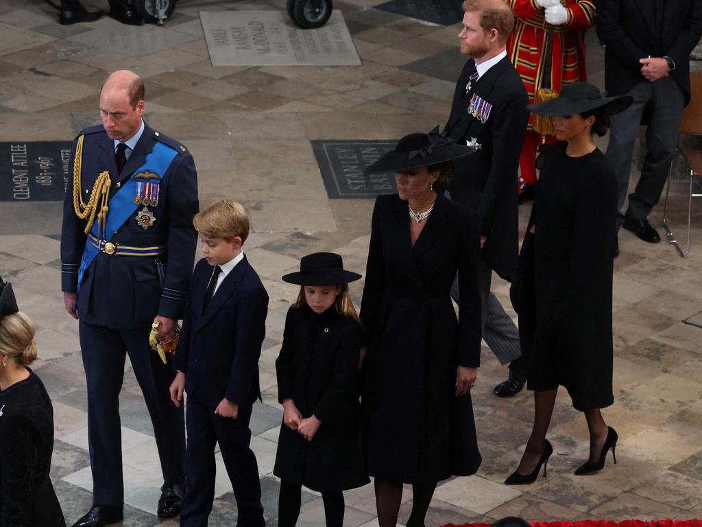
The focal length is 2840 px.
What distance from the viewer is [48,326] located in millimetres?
16562

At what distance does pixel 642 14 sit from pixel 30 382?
9.35m

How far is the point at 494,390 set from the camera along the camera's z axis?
1536cm

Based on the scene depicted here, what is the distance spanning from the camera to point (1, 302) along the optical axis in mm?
10391

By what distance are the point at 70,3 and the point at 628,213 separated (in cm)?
922

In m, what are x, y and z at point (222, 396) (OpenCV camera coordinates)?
(-0.53, 0.55, 11.66)

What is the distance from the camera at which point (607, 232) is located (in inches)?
503

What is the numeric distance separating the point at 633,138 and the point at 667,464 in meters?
5.61

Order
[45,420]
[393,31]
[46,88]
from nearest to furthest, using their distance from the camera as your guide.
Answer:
[45,420] → [46,88] → [393,31]

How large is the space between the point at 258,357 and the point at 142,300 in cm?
81

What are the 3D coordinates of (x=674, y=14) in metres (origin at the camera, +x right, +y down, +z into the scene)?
(2.13, -1.63, 18.69)

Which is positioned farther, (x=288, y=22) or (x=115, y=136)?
(x=288, y=22)

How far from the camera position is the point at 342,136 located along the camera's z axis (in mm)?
22875

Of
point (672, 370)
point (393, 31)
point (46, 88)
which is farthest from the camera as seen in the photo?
point (393, 31)

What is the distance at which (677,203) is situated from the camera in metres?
21.3

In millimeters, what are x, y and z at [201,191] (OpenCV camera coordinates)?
(-1076, -522, 20531)

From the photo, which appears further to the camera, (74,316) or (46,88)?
(46,88)

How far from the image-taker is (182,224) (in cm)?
1219

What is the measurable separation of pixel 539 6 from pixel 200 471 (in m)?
8.28

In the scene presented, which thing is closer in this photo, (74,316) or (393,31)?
(74,316)

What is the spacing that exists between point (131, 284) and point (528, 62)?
319 inches

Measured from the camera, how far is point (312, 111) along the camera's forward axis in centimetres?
2389

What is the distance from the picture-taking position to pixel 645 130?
2184 cm
